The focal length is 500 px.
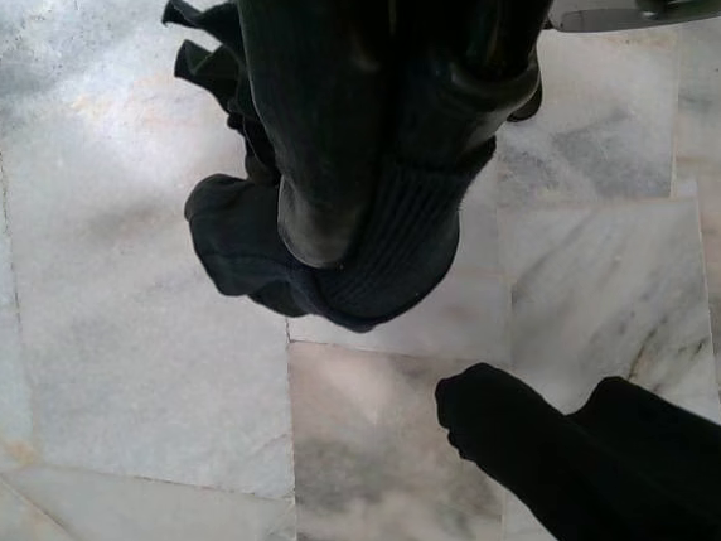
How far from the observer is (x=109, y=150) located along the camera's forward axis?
0.58 metres

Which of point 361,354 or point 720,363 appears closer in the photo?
point 361,354

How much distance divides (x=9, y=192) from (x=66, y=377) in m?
0.22

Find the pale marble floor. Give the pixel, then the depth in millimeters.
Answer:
(102, 357), 596 millimeters

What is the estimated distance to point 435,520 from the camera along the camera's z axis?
693mm

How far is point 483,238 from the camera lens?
65.1cm

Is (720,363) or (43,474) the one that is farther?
(720,363)

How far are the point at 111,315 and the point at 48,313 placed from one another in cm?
6.9

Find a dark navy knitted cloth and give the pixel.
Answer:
[373,265]

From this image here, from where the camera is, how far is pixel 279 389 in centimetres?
63.1

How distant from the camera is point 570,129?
658 millimetres

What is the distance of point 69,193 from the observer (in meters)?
0.57

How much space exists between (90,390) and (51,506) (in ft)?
0.51

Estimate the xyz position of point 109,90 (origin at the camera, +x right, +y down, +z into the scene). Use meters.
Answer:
(-0.282, -0.202, 0.570)

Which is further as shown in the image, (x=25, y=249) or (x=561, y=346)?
(x=561, y=346)

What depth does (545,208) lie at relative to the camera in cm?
66.3

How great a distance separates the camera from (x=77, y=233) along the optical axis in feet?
1.90

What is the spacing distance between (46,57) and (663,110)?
29.69 inches

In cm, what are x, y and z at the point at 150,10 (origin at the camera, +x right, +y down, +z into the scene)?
(-23.4, -28.9, 57.1)
